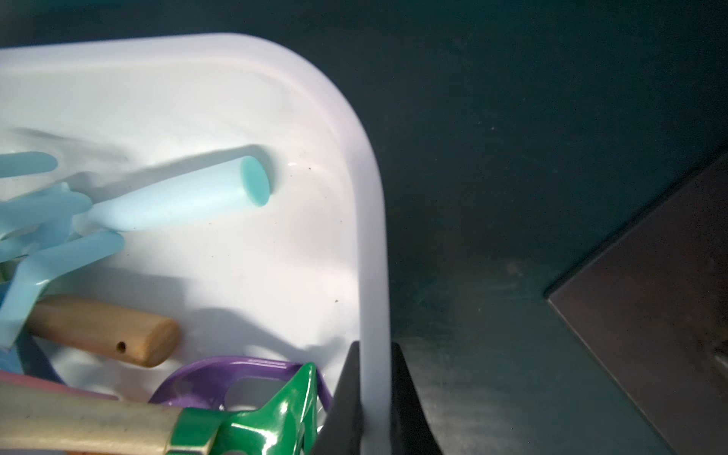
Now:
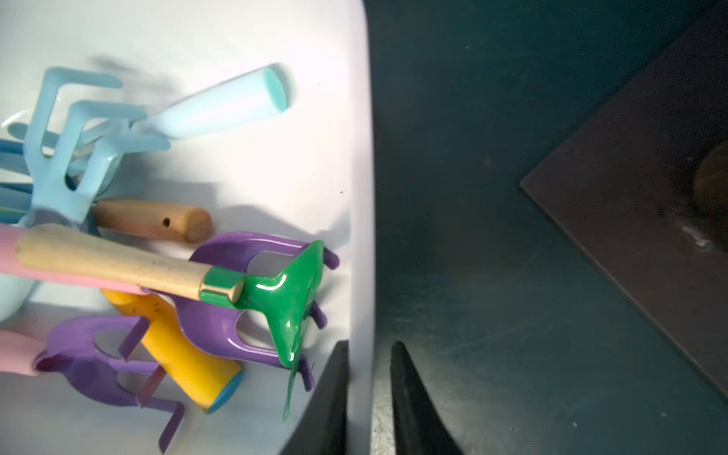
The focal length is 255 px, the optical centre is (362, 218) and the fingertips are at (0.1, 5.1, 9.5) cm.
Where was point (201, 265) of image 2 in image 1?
[166, 414]
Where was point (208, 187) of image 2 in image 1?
[176, 284]
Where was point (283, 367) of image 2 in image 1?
out of view
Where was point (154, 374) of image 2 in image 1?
out of view
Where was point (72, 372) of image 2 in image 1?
out of view
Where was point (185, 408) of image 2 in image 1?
out of view
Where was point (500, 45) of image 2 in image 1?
[530, 130]
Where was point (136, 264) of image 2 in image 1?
[80, 430]
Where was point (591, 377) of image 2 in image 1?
out of view
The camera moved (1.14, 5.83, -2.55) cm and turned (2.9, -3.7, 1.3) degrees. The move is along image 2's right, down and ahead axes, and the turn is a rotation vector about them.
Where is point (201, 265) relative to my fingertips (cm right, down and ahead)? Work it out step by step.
In image 1: (166, 414)
Lens distortion: small
Without the rotation = (166, 414) rotated by (-2.9, 3.7, -1.3) degrees = (188, 430)
Parallax in y = 430 - 265 = 165 px
Pixels from centre = 430 - 218 = 212 px
Depth = (focal length · move down - pixels from centre · move ahead) / parallax = (255 · 5.83 - 212 · (-2.55)) / 165 = (1486.65 - (-540.6)) / 165 = 2027.25 / 165 = 12.3 cm
Right of the camera = (x - centre x) · depth / focal length = (201 - 362) · 12.3 / 255 = -7.8 cm
Down from the camera = (y - centre y) · depth / focal length = (265 - 218) · 12.3 / 255 = 2.3 cm
Offset = (right, down, depth) - fingertips = (-7.8, 2.3, 12.3) - (0.1, 5.1, 9.5) = (-7.9, -2.8, 2.8) cm
Between the fingers? no
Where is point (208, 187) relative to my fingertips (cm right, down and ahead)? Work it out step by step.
In image 1: (176, 284)
Lens distortion: small
Without the rotation = (176, 284) rotated by (-2.9, 3.7, -1.3) degrees = (199, 299)
Parallax in y = 299 - 187 = 112 px
Pixels from centre = 299 - 218 = 81 px
Depth = (focal length · move down - pixels from centre · move ahead) / parallax = (255 · 5.83 - 81 · (-2.55)) / 112 = (1486.65 - (-206.55)) / 112 = 1693.2 / 112 = 15.1 cm
Right of the camera = (x - centre x) · depth / focal length = (208 - 362) · 15.1 / 255 = -9.1 cm
Down from the camera = (y - centre y) · depth / focal length = (187 - 218) · 15.1 / 255 = -1.8 cm
Offset = (right, down, depth) - fingertips = (-9.1, -1.8, 15.1) - (0.1, 5.1, 9.5) = (-9.2, -6.9, 5.6) cm
Between the fingers? no
